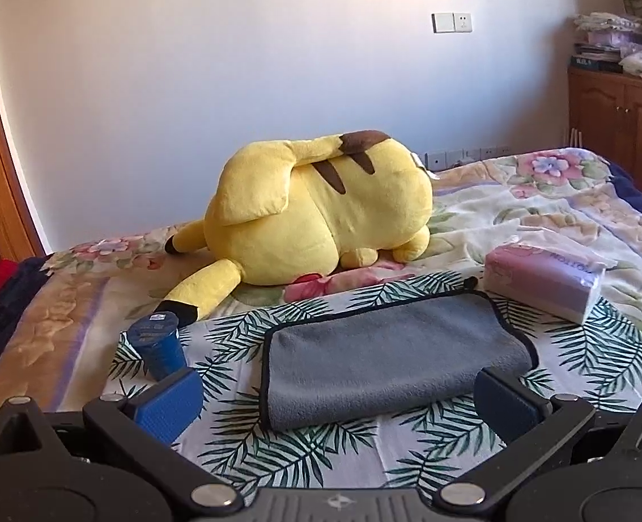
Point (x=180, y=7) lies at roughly 1.327 m from the camera.
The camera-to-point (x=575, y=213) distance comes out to 0.754 m.
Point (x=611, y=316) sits 0.458 m from the camera.
